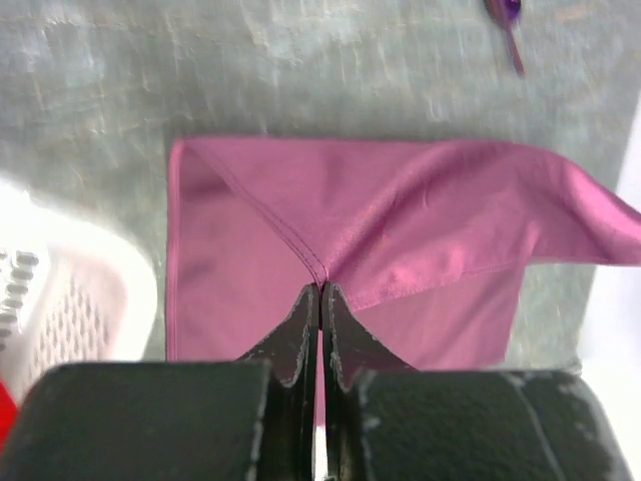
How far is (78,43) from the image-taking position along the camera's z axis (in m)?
0.227

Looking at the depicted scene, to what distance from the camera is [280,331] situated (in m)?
0.098

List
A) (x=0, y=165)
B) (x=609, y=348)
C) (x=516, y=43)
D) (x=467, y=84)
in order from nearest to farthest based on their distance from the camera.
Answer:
1. (x=0, y=165)
2. (x=467, y=84)
3. (x=516, y=43)
4. (x=609, y=348)

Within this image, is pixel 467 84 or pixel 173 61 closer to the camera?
pixel 173 61

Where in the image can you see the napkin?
[401, 214]

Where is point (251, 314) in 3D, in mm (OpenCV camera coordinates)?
(-61, 59, 325)

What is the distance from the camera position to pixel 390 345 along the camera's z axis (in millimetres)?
442

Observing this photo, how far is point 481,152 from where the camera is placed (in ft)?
1.301

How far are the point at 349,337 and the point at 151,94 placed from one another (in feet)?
0.761

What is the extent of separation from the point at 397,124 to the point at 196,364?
36.7 cm

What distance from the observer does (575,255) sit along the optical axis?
43.9 centimetres

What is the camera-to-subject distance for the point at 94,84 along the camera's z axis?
0.236 m

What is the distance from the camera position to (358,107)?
1.126 ft

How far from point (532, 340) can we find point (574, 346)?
181 millimetres

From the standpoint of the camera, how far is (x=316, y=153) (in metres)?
0.315

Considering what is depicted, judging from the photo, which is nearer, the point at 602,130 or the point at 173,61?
the point at 173,61

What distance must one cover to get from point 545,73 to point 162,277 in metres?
0.495

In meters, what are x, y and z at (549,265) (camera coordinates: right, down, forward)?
(0.348, 0.035, 0.608)
